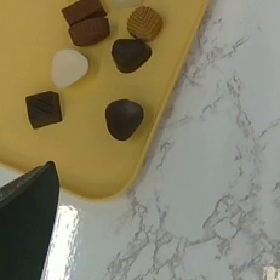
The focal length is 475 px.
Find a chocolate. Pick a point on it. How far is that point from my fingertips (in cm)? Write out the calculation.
Where the fingertips would meet: pixel (186, 179), depth ≈ 14.9 cm
Chocolate: pixel (97, 28), depth ≈ 41.0 cm
Forward = object depth - fingertip depth = 41.0 - 14.9 = 26.1 cm
Right of the fingertips ≈ -8.0 cm
Down from the fingertips ≈ -9.4 cm
Straight-line distance = sqrt(forward^2 + right^2 + down^2) = sqrt(26.1^2 + (-8.0)^2 + (-9.4)^2) = 28.9 cm
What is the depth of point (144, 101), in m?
0.408
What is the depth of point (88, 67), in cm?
40.5
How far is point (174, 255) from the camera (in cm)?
37.7
